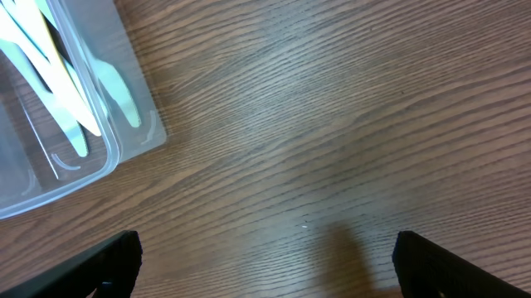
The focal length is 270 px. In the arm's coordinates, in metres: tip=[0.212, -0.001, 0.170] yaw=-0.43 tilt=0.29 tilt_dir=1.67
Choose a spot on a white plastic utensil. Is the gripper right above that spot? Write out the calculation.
White plastic utensil: pixel (60, 83)
Going straight down, the gripper lands at: (291, 151)
Error right in the picture ≈ -0.253 m
Error up in the picture ≈ 0.069 m
Picture right, in the arm's axes = (cos(yaw), sin(yaw)) = (cos(-0.43), sin(-0.43)) = (0.909, -0.417)
Picture up, in the arm's axes = (-sin(yaw), cos(yaw)) = (0.417, 0.909)
Move = error right × picture right + error up × picture up = -0.253 × (0.909, -0.417) + 0.069 × (0.417, 0.909) = (-0.201, 0.168) m
Goal = tip + move = (0.212, -0.001) + (-0.201, 0.168) = (0.011, 0.167) m
Length of the move = √((-0.201)² + 0.168²) = 0.262 m
Lined up (within 0.02 m)? 0.262 ≥ 0.02, so no
